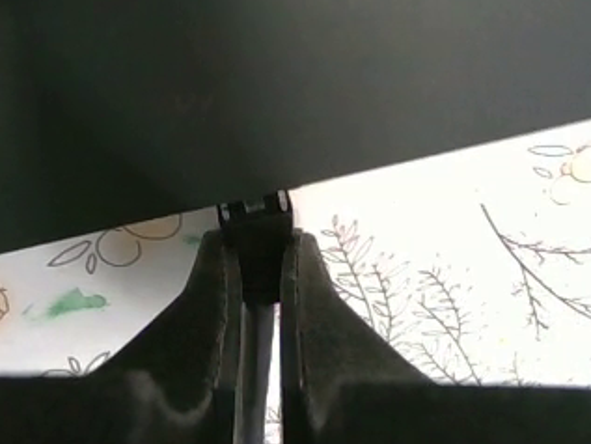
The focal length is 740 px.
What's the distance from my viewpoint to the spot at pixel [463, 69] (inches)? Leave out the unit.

4.3

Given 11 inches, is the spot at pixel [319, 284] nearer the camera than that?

yes

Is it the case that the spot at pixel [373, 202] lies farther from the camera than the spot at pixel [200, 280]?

yes

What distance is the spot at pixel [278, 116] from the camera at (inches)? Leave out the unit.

4.3

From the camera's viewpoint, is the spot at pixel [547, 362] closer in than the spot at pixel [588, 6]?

no

